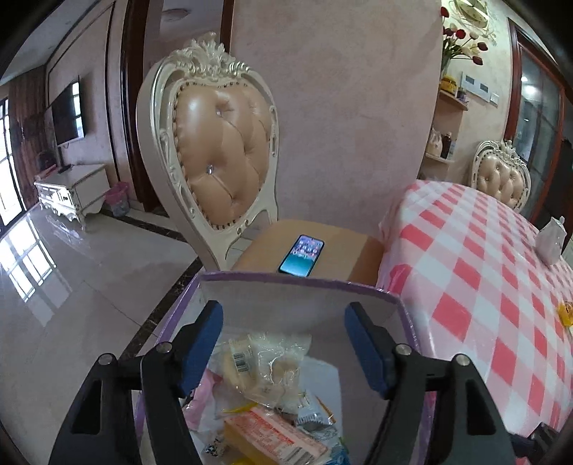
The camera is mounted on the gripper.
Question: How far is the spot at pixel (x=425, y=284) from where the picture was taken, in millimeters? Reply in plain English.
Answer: From the viewpoint of this photo, the spot at pixel (x=425, y=284) is 225 millimeters away.

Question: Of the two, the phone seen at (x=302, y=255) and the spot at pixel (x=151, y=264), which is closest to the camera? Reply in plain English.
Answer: Comparing the phone seen at (x=302, y=255) with the spot at pixel (x=151, y=264), the nearer to the camera is the phone seen at (x=302, y=255).

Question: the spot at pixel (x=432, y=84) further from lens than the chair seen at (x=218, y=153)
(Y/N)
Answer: Y

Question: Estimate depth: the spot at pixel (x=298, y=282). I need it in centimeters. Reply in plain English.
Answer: The range from the camera to the spot at pixel (x=298, y=282) is 23.3 centimeters.

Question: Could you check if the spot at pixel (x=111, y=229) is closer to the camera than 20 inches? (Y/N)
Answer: N

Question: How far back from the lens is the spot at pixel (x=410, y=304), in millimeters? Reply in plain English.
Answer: From the lens, the spot at pixel (x=410, y=304) is about 209 millimeters away.

